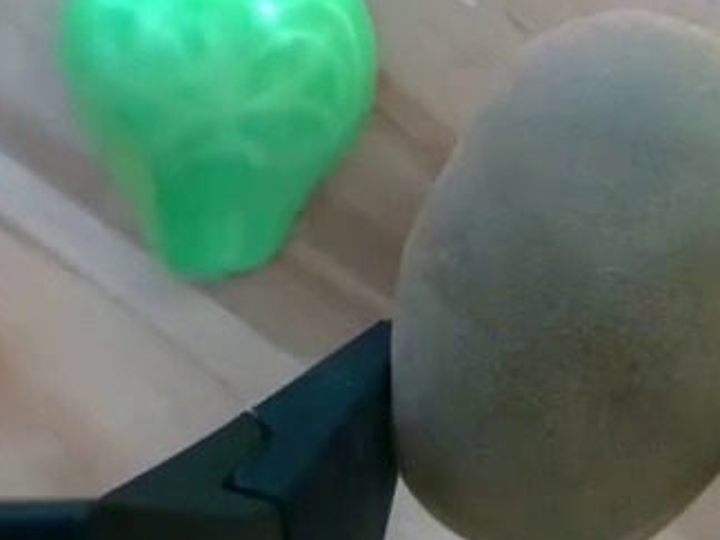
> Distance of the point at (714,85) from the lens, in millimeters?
about 71 millimeters
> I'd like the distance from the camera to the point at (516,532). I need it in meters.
about 0.085 meters
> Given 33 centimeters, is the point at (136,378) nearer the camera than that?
yep
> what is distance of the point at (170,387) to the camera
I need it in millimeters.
about 149 millimeters
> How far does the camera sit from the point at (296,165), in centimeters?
about 11.8 centimeters
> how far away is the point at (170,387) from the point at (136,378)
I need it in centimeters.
about 0.6 centimeters
